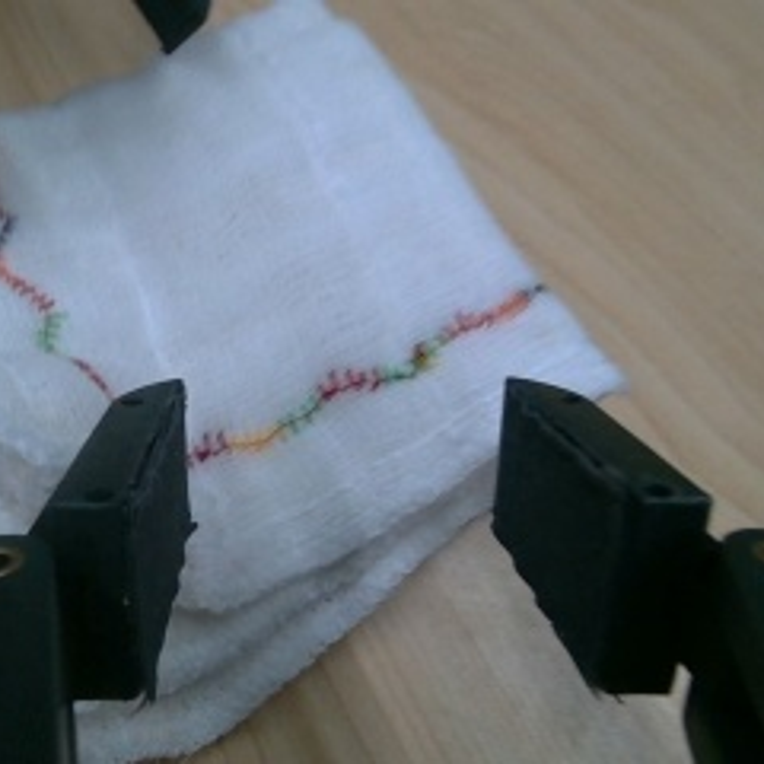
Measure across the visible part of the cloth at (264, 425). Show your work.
Actual size ≈ 14.0 cm
Edge pixels: (67, 100), (374, 606)
Size in pixels = √((374 - 67)² + (606 - 100)²) = 592 px
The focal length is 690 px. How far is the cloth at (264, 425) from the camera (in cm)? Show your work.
Distance from the camera = focal length · actual size / size in pixels = 690 · 14.0 / 592 = 16.3 cm
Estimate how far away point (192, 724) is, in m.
0.128
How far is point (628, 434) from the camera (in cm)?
8.1
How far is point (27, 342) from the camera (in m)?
0.149
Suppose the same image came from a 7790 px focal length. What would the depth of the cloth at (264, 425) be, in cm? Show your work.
Distance from the camera = focal length · actual size / size in pixels = 7790 · 14.0 / 592 = 184.2 cm
